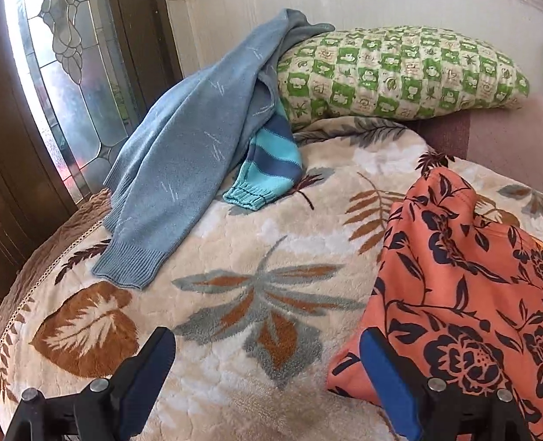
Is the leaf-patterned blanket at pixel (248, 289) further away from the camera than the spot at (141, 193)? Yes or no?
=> no
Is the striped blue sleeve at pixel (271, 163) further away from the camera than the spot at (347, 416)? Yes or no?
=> yes
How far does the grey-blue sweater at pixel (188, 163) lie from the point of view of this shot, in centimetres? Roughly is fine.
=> 38 centimetres
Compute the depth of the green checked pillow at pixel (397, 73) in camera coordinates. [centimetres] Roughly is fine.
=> 36 centimetres
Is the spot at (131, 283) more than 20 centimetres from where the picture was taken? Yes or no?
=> yes
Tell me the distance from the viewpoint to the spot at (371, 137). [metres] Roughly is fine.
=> 0.43 metres
